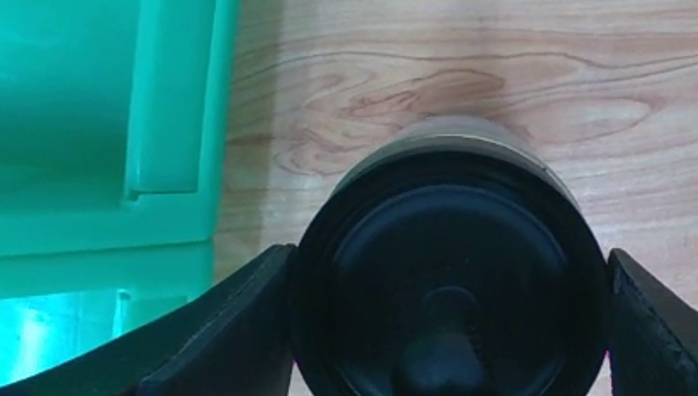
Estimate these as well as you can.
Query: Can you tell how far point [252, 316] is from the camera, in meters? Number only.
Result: 0.119
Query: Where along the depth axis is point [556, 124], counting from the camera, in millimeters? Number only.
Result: 244
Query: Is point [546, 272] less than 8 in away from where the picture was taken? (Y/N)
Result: Y
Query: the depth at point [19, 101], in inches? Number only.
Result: 10.6
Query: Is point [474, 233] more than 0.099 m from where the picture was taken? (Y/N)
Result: Y
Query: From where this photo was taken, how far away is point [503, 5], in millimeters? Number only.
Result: 241
